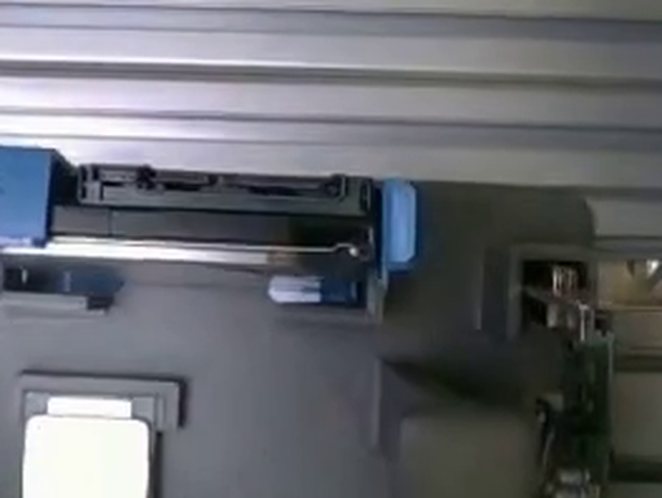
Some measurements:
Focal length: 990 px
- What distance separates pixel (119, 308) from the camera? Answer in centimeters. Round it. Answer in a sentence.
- Looking through the camera, pixel (119, 308) is about 35 centimeters away.
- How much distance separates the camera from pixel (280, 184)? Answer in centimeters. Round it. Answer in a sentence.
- The range from the camera to pixel (280, 184) is 20 centimeters.
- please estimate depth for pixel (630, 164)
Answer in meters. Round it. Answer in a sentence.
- Pixel (630, 164) sits 0.37 meters from the camera.
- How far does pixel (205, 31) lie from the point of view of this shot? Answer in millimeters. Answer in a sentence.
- Along the camera's viewing axis, pixel (205, 31) is 361 millimeters out.
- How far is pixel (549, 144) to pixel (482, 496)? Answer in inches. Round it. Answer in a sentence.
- The distance of pixel (549, 144) from pixel (482, 496) is about 7 inches.
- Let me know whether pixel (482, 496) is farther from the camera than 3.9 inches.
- yep
